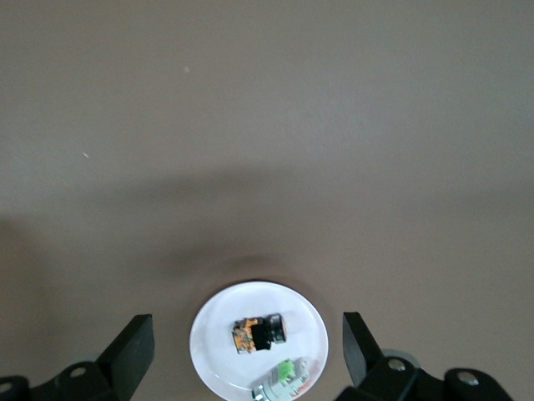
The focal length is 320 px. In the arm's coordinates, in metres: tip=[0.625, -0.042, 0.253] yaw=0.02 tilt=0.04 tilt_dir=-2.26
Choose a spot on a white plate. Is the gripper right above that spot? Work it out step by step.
White plate: at (229, 372)
Spot straight below the gripper: (263, 219)
Offset right in the image ≈ -0.052 m
Offset up in the image ≈ -0.219 m
Image right, in the arm's axes = (cos(yaw), sin(yaw)) = (cos(0.02), sin(0.02)) = (1.000, 0.020)
Image up, in the arm's axes = (-sin(yaw), cos(yaw)) = (-0.020, 1.000)
Move = offset right × image right + offset up × image up = -0.052 × (1.000, 0.020) + (-0.219) × (-0.020, 1.000) = (-0.048, -0.220) m
Target = tip + move = (0.625, -0.042) + (-0.048, -0.220) = (0.577, -0.262) m
Length of the move = √((-0.048)² + (-0.220)²) = 0.225 m
Lined up (within 0.02 m)? 0.225 ≥ 0.02, so no
